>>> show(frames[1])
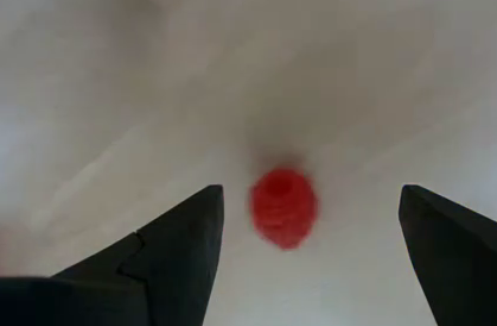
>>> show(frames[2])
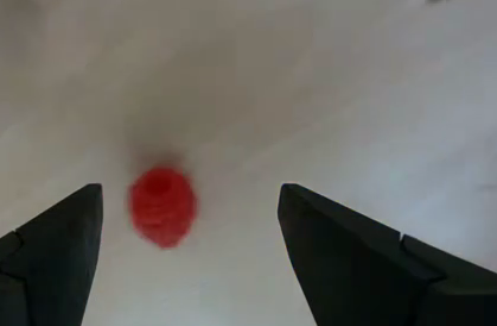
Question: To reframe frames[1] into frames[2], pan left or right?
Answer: right

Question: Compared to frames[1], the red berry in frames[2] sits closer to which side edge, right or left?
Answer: left

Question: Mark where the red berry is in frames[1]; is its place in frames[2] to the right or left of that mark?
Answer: left

